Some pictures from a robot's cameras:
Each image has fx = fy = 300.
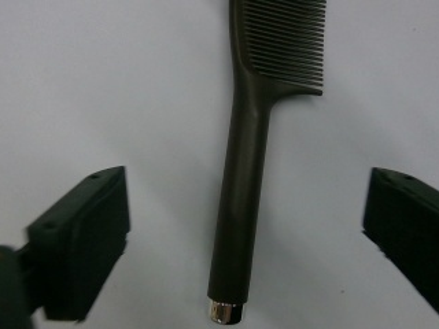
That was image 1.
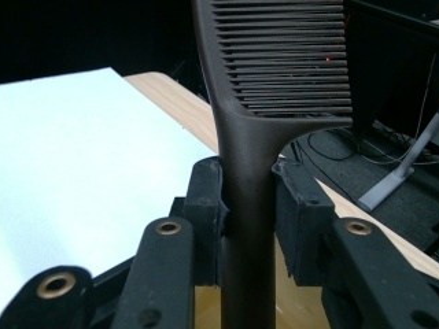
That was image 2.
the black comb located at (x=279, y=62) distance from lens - 95 millimeters
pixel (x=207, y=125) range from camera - 431 millimeters
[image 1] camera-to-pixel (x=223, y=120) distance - 152 millimeters
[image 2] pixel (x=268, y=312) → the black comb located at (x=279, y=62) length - 81 millimeters
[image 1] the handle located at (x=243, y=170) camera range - 138 millimeters
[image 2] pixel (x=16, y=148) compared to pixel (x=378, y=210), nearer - pixel (x=16, y=148)
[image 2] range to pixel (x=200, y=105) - 476 millimeters
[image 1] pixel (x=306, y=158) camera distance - 155 millimeters
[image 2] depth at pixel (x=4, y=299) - 199 millimeters
